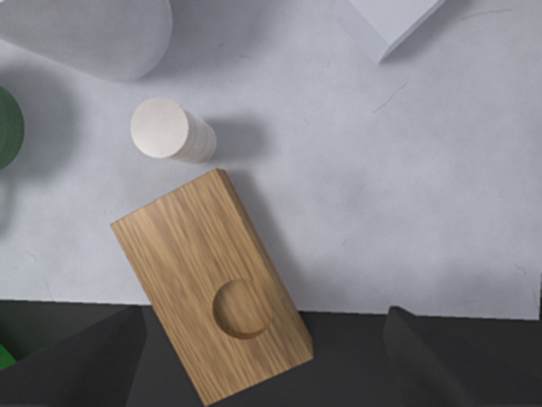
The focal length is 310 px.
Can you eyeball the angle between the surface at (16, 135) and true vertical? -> 10 degrees.
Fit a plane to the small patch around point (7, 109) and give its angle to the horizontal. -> 80 degrees.
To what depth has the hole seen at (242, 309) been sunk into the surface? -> 8 mm.
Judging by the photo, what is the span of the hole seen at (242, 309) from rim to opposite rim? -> 38 mm.
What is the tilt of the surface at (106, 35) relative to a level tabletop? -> 87 degrees.
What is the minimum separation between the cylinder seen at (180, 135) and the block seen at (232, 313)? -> 11 mm.
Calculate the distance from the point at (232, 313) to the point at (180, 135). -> 114 mm.
